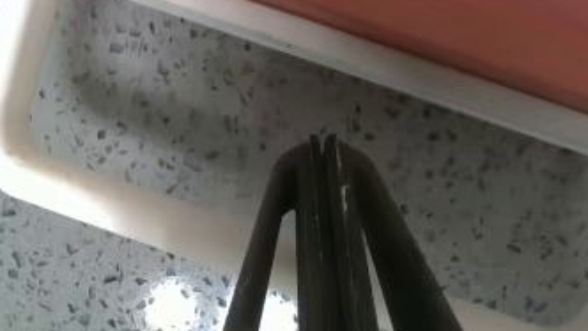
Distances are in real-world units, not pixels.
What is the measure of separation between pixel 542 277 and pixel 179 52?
0.394 ft

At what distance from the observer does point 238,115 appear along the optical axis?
0.533ft

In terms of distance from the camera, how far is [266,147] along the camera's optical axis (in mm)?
163

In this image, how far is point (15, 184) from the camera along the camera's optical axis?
122 millimetres

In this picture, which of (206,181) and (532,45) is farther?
(206,181)

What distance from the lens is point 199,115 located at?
0.534 feet

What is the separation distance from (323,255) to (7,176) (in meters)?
0.073

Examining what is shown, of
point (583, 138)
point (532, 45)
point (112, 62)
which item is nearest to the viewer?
point (532, 45)

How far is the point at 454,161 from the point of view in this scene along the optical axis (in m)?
0.161

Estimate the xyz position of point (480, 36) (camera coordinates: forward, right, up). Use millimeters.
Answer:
(81, 26, 18)

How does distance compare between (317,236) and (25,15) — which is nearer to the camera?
(317,236)

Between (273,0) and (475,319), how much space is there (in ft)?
0.259

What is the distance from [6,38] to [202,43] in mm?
55

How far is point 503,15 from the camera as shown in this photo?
0.081 meters

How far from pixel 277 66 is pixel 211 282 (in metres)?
0.065

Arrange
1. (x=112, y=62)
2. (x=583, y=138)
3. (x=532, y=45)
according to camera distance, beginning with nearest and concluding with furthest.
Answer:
(x=532, y=45), (x=583, y=138), (x=112, y=62)

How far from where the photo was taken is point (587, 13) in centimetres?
8.1

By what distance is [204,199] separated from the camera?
16.5cm

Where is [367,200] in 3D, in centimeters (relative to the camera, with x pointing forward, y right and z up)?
(10.8, 1.4, -0.7)

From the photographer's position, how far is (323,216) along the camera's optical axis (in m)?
0.101

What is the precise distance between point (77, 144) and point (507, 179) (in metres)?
0.122

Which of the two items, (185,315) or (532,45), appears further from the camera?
(185,315)

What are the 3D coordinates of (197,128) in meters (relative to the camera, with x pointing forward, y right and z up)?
(0.163, -0.028, 0.010)
